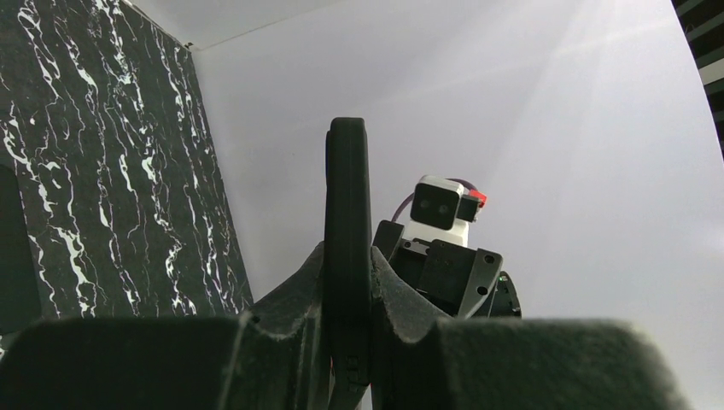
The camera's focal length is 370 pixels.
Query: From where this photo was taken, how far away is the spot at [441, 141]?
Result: 765 mm
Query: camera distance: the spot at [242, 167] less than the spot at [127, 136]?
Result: nope
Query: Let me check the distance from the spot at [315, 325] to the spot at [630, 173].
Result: 827 mm
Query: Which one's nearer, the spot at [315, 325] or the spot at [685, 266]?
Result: the spot at [315, 325]
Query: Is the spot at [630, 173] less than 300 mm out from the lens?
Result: nope
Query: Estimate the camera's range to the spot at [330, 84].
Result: 801 mm
